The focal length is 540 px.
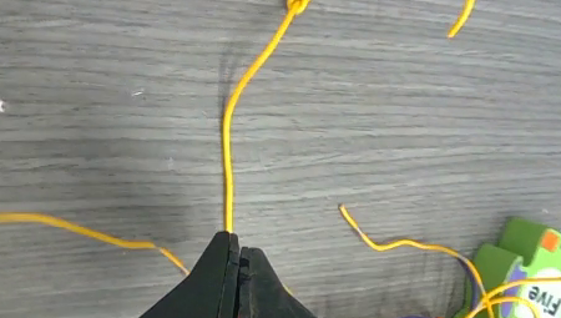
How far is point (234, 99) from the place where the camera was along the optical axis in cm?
16.7

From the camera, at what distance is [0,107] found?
0.453ft

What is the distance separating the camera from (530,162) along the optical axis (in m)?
0.232

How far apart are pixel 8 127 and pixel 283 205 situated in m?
0.088

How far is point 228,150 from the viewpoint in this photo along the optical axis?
0.553 ft

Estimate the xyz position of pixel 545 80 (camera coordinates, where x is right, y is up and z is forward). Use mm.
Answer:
(108, 32, 229)

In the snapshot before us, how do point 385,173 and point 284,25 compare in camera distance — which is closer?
point 284,25

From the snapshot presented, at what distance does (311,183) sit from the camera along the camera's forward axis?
7.28 inches

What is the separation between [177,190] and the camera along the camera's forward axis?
0.164 metres

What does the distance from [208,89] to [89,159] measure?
0.041m

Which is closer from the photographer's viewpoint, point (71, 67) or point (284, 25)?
point (71, 67)

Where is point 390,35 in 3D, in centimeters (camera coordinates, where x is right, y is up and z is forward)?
(3.8, 4.2, 19.1)

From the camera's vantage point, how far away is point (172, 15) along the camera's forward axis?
15.5 centimetres

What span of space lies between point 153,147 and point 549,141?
0.556 ft

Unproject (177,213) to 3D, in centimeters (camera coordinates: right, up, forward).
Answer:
(-3.2, -1.7, 16.5)

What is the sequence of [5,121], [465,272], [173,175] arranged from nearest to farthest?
[5,121] < [173,175] < [465,272]

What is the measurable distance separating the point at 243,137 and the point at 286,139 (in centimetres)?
1.5

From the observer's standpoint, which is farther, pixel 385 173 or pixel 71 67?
pixel 385 173

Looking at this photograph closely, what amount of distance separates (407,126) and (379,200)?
28mm

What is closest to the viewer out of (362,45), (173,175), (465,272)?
(173,175)

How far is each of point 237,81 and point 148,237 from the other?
0.055 metres

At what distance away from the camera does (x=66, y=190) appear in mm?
149

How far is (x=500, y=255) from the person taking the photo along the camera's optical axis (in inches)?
8.52
